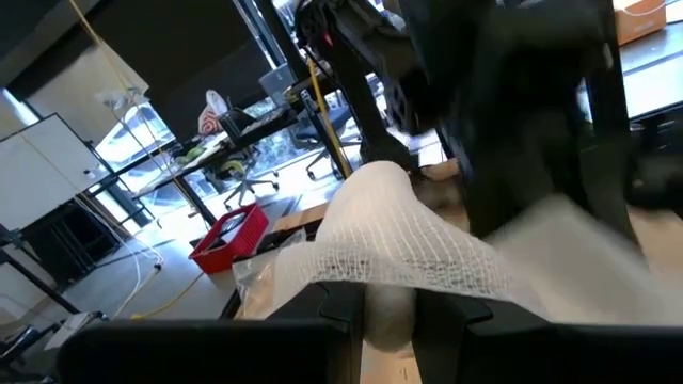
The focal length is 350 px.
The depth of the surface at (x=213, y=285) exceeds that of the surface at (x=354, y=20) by 2.08 m.
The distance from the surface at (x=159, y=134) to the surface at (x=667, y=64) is 4.25 m.
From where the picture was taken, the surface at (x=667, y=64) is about 1.95 m away.
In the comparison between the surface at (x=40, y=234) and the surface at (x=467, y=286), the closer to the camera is the surface at (x=467, y=286).
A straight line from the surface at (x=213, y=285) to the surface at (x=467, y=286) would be 2.66 m long.
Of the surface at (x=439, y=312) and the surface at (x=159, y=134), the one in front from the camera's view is the surface at (x=439, y=312).
